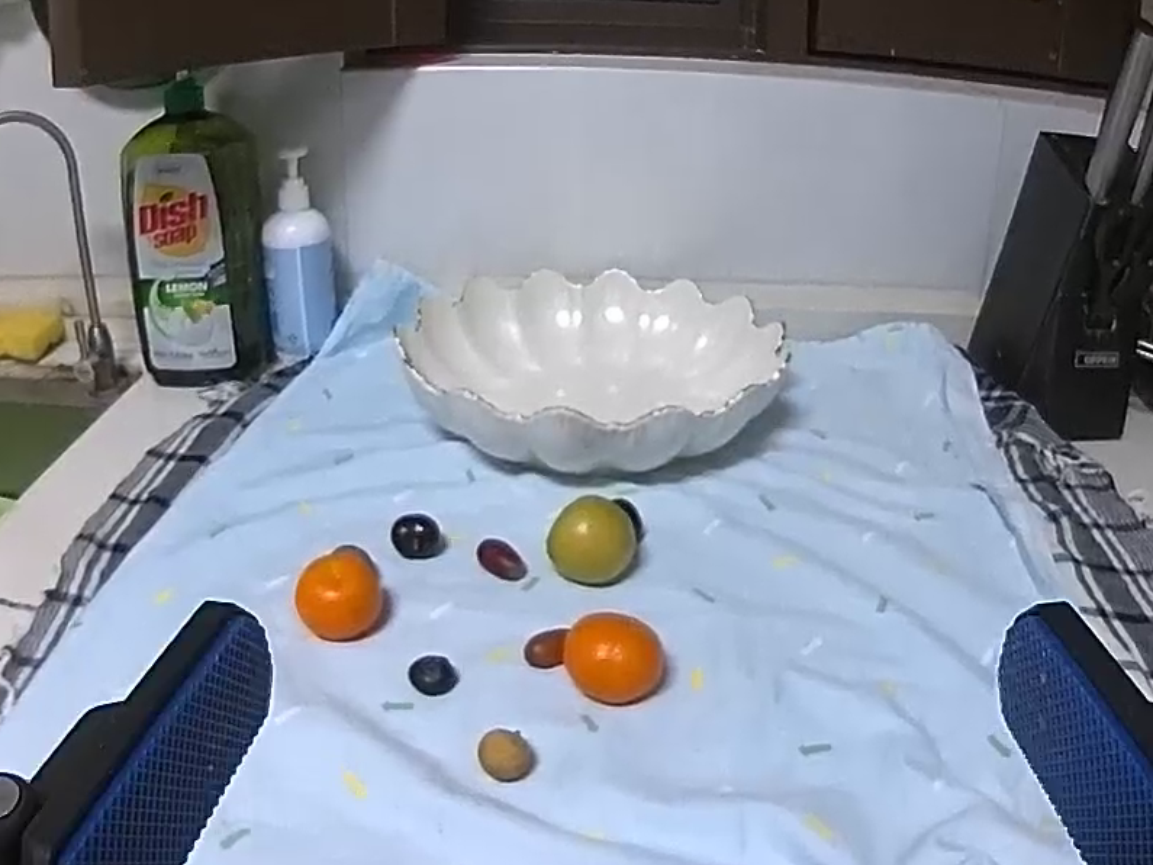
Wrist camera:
Operator: The green bottle at (x=192, y=257) doesn't move, so does the small brownish fruit at (x=503, y=753) have to travel farther from the camera or closer to the camera to get to it?
Robot: Farther.
Operator: Hey, quick question: would the green round fruit at (x=591, y=540) be narrow enough for the gripper if the fingers open to 7.2 cm?
Robot: Yes.
Operator: If the small reddish fruit at (x=547, y=649) were picked up and set down at the checked towel at (x=1131, y=547), which way would it have moved across the image: left or right?
Robot: Right.
Operator: Keeping the camera still, which direction would the white pump bottle at (x=298, y=272) have to move to be centred left-to-right in the image? Answer left or right.
Robot: Right.
Operator: Imagine someone sliding the checked towel at (x=1131, y=547) over to the dark berry. Right or left, in the image?
Robot: Left.
Operator: Getting the small brownish fruit at (x=503, y=753) to the checked towel at (x=1131, y=547) means moving it which way on screen, right or left?
Robot: Right.
